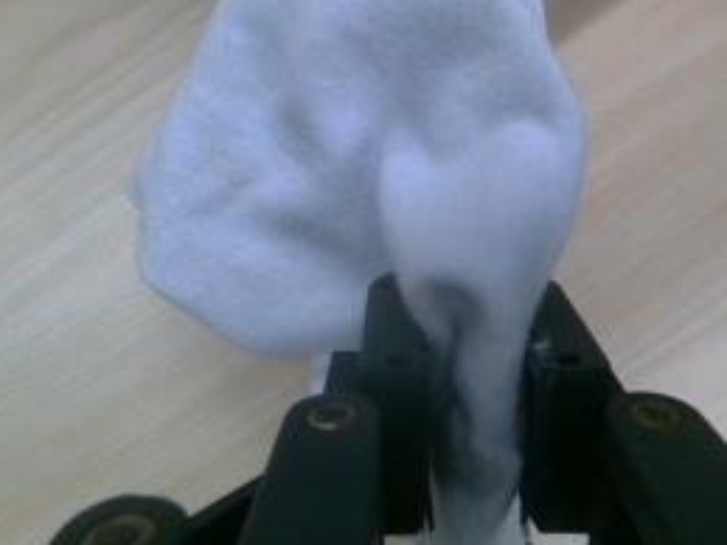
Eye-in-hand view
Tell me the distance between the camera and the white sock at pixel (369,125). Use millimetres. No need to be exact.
87
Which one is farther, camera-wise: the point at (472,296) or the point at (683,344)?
point at (683,344)
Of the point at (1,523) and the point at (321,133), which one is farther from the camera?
point at (1,523)
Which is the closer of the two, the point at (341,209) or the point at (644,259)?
point at (341,209)
